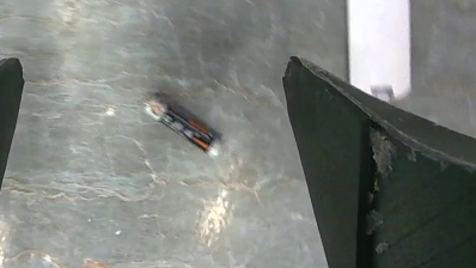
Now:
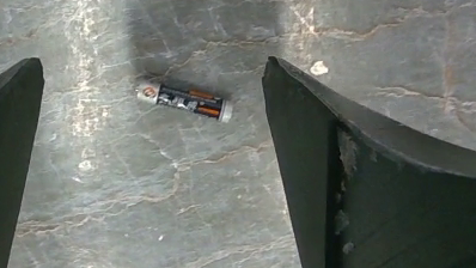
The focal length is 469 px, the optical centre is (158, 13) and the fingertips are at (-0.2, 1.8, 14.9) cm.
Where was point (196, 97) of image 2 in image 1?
[193, 127]
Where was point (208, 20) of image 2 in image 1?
[226, 67]
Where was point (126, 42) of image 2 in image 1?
[150, 59]
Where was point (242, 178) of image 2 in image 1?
[206, 207]
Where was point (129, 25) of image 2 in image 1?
[159, 46]
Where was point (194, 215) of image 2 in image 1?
[153, 224]
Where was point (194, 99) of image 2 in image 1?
[191, 129]
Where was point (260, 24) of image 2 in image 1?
[268, 86]
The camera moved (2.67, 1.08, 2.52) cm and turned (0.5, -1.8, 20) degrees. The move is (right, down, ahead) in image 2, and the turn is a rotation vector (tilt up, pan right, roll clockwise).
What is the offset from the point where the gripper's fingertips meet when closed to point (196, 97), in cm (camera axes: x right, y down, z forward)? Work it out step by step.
Same point in image 1: (193, 127)
Lens distortion: small
With the camera's turn undone = (193, 127) rotated by (-0.5, 1.8, -20) degrees = (246, 110)
Parallax in x = 246 − 196 = 50 px
Pixels from centre = 246 − 158 = 88 px
Depth = (focal length × move right − pixels from centre × move ahead) ÷ parallax = (469 × 2.67 − 88 × 2.52) ÷ 50 = (1252.23 − 221.76) ÷ 50 = 1030.47 ÷ 50 = 20.6 cm
Right of the camera = (x − centre x) × depth ÷ focal length = (196 − 158) × 20.6 ÷ 469 = 1.7 cm
Down from the camera = (y − centre y) × depth ÷ focal length = (97 − 13) × 20.6 ÷ 469 = 3.7 cm
Offset = (right, down, depth) − fingertips = (1.7, 3.7, 20.6) − (-0.2, 1.8, 14.9) = (1.9, 1.9, 5.7) cm
Between the fingers? no
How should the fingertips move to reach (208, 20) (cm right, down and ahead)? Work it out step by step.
Same point in image 1: (226, 67)
Lens distortion: small
With the camera's turn undone = (226, 67) rotated by (-0.5, 1.8, -20) degrees = (256, 42)
Parallax in x = 256 − 208 = 48 px
Pixels from centre = 256 − 158 = 98 px
Depth = (focal length × move right − pixels from centre × move ahead) ÷ parallax = (469 × 2.67 − 98 × 2.52) ÷ 48 = (1252.23 − 246.96) ÷ 48 = 1005.27 ÷ 48 = 20.9 cm
Right of the camera = (x − centre x) × depth ÷ focal length = (208 − 158) × 20.9 ÷ 469 = 2.2 cm
Down from the camera = (y − centre y) × depth ÷ focal length = (20 − 13) × 20.9 ÷ 469 = 0.3 cm
Offset = (right, down, depth) − fingertips = (2.2, 0.3, 20.9) − (-0.2, 1.8, 14.9) = (2.4, -1.5, 6.0) cm
Between the fingers? no
